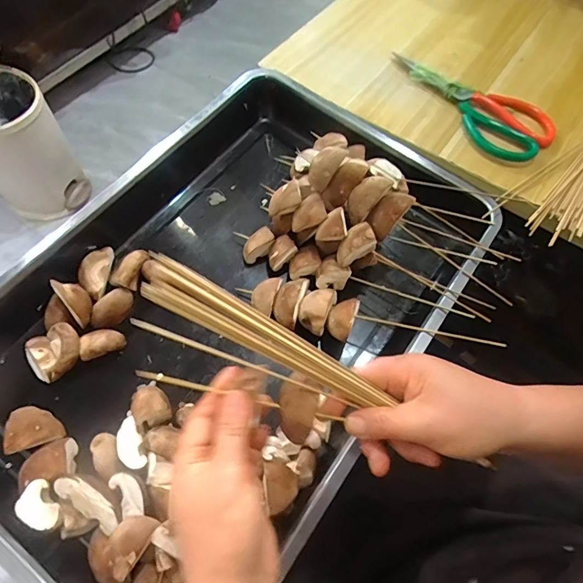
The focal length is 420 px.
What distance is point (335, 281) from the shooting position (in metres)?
0.48

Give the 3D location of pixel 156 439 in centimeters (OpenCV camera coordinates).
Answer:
(-12.9, 14.1, 39.9)

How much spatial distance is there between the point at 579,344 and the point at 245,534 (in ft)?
2.46

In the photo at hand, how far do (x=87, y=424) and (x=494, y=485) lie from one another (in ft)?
1.47

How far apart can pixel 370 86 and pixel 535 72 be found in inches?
10.72

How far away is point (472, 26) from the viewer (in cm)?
64.4

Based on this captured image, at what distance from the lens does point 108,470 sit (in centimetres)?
39.3

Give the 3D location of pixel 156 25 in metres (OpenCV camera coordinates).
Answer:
(-0.549, -1.085, 1.710)

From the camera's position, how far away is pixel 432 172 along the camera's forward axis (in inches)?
21.22

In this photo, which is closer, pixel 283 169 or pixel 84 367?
pixel 84 367

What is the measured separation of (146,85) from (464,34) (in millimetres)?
1295

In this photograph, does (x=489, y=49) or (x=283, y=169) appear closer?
(x=283, y=169)

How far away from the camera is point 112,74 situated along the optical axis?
5.508 feet

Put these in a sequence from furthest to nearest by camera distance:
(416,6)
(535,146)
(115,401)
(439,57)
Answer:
1. (416,6)
2. (439,57)
3. (535,146)
4. (115,401)

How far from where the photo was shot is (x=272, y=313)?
1.581 feet

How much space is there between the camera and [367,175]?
1.530 feet

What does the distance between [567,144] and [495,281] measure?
31.2 cm

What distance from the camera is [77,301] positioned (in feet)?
1.48

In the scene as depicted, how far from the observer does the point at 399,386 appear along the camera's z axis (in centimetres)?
31.5

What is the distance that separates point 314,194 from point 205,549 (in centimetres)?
35.3

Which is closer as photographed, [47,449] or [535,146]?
[47,449]

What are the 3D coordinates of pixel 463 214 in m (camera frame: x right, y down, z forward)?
(0.215, -0.096, 0.524)

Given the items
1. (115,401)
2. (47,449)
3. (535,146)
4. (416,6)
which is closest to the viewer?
(47,449)
